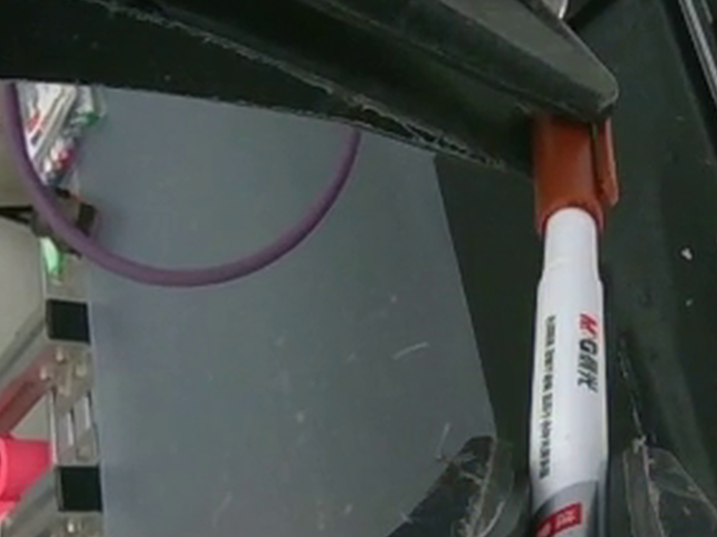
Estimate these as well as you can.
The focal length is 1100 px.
which nearer pixel <254, 388> or pixel <160, 59>: Pixel <160, 59>.
pixel <320, 406>-pixel <24, 495> closer to camera: Pixel <320, 406>.
viewer distance to pixel <87, 6>: 172 mm.
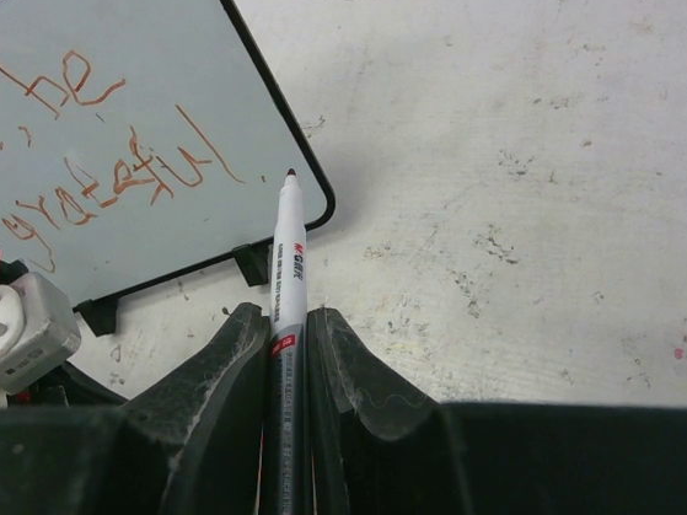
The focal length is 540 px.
which nearer pixel <525, 369> or pixel <78, 246>: Pixel <525, 369>.
pixel <557, 46>-pixel <278, 452> closer to camera: Pixel <278, 452>.
viewer distance to pixel <6, 114>: 312 mm.
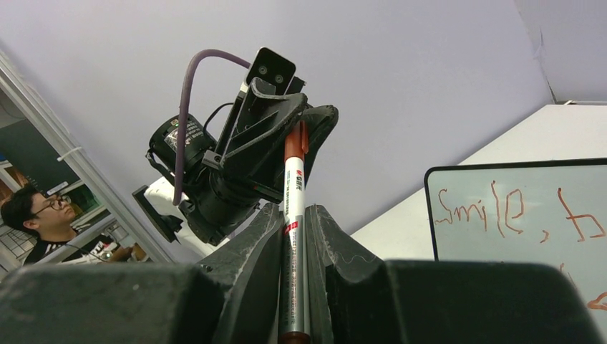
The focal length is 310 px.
which nearer pixel <470, 249> or pixel <171, 219>: Pixel <470, 249>.
pixel <431, 210>-pixel <484, 79> closer to camera: Pixel <431, 210>.
viewer distance to pixel <550, 20>: 683 mm.
